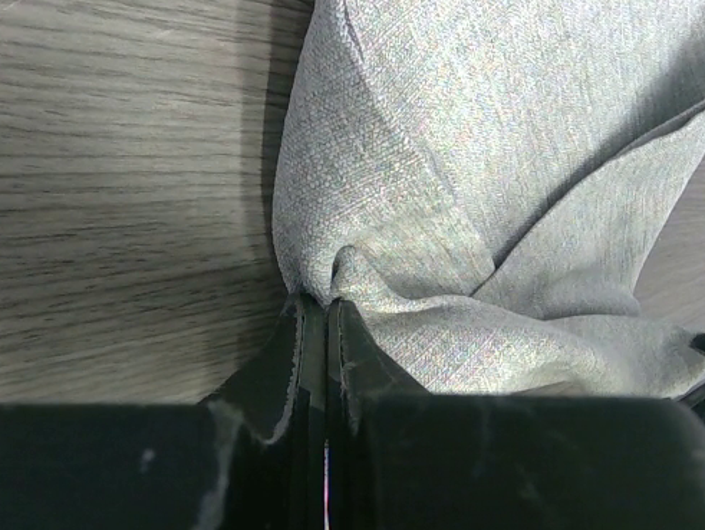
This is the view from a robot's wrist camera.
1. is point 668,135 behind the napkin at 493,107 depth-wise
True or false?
true
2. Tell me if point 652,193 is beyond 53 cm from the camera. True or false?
false
